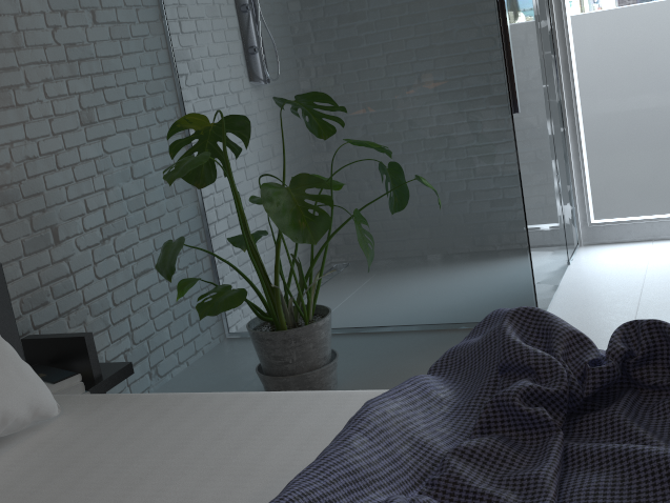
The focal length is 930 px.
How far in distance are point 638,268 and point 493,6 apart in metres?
1.46

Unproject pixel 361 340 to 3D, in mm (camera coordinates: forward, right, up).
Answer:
(3819, 108, -363)

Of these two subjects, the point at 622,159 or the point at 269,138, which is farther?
the point at 622,159

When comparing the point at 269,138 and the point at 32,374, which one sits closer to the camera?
the point at 32,374

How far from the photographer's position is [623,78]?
4.45 m

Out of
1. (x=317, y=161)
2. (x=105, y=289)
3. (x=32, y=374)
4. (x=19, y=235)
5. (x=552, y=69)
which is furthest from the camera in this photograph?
(x=552, y=69)

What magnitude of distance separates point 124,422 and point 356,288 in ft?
6.06

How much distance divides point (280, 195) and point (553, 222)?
1746mm

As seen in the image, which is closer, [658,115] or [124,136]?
[124,136]

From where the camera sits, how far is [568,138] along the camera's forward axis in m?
4.55

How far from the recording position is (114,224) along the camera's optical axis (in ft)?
11.4

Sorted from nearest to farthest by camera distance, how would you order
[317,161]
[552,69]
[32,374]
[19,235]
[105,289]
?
1. [32,374]
2. [19,235]
3. [105,289]
4. [317,161]
5. [552,69]

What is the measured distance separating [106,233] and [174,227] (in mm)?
450

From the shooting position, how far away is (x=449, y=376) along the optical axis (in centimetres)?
178

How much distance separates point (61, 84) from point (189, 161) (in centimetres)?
70

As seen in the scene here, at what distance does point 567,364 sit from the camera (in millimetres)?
1583

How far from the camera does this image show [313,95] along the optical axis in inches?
125

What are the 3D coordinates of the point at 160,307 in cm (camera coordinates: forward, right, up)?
(372, -70, -22)

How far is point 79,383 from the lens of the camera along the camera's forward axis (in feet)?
9.02

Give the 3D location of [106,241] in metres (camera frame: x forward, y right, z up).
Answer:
(3.43, -0.84, 0.04)

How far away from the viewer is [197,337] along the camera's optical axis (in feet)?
13.0

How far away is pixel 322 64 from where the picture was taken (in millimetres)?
3669

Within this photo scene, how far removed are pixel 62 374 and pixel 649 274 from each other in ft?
8.25
